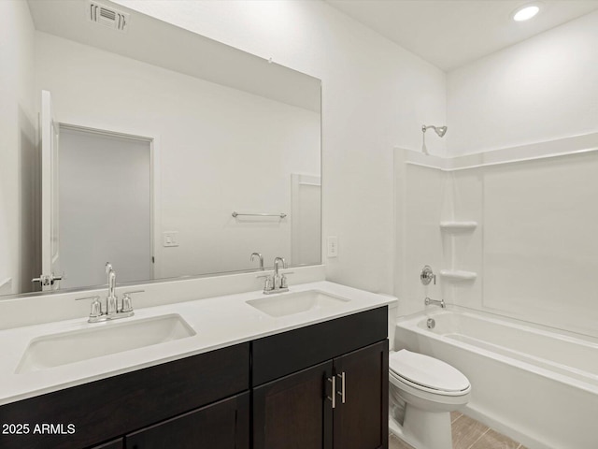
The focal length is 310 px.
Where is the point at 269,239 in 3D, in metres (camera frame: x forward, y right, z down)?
(1.73, -0.17, 0.09)

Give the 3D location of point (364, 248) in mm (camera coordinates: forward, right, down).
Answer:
(2150, 462, 167)

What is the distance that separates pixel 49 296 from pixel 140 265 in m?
0.32

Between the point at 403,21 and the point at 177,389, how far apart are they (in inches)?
97.5

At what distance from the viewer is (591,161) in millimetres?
2023

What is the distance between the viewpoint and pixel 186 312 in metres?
1.24

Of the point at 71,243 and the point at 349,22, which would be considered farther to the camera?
the point at 349,22

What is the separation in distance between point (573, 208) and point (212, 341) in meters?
2.48

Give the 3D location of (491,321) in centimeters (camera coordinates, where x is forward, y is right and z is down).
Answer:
(243, 153, 76)

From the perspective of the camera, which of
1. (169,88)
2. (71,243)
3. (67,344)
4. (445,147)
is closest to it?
(67,344)

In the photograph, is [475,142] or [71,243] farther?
[475,142]

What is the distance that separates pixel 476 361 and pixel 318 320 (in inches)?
54.2

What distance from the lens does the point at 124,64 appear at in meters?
1.33

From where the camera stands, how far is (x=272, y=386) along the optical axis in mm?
1076

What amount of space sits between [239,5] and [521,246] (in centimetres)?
251

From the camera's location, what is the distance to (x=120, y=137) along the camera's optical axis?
1.30 m

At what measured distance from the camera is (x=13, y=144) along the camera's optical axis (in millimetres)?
1098

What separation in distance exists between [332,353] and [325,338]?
0.08 m

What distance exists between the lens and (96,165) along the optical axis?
4.11 ft

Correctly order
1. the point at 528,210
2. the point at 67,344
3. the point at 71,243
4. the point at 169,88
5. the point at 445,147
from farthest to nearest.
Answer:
the point at 445,147 → the point at 528,210 → the point at 169,88 → the point at 71,243 → the point at 67,344

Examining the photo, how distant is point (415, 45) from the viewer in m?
2.39

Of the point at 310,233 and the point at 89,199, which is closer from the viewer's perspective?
the point at 89,199

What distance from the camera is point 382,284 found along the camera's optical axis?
7.42 feet
